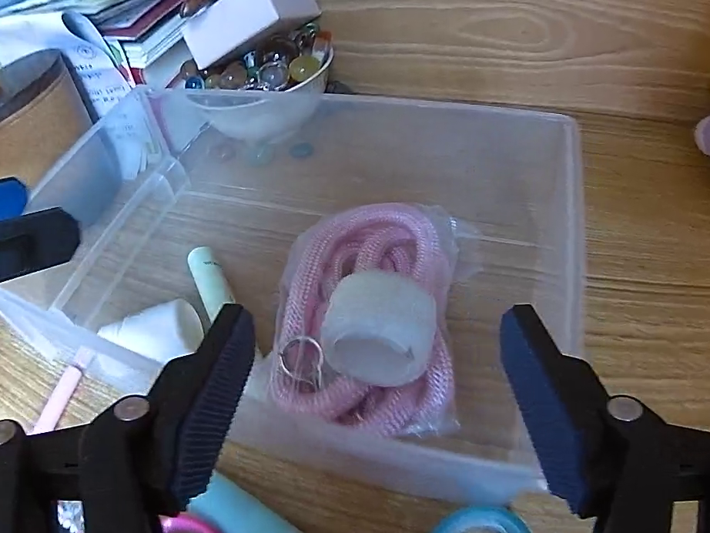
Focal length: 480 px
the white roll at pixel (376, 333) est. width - 0.039 meters
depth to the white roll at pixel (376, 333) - 0.152 meters
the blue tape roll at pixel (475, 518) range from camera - 0.137 meters
